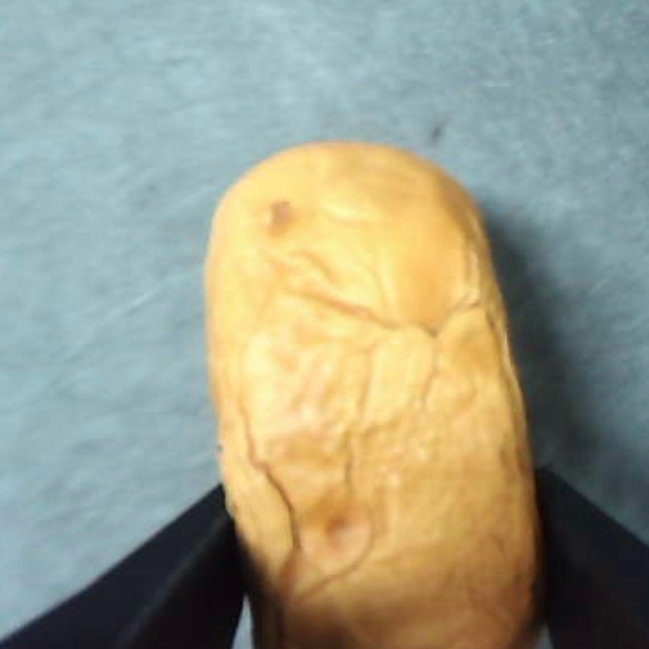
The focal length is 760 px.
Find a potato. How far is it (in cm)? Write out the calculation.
Position in the image: (377, 468)
Edge pixels: (219, 453), (522, 412)
Size in pixels = sqrt((522 - 219)**2 + (453 - 412)**2) = 306 px
Actual size ~ 4.0 cm
Depth = focal length * actual size / size in pixels = 760 * 4.0 / 306 = 9.9 cm
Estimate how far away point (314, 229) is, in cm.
10.1
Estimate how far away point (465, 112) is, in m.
0.154
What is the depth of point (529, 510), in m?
0.101
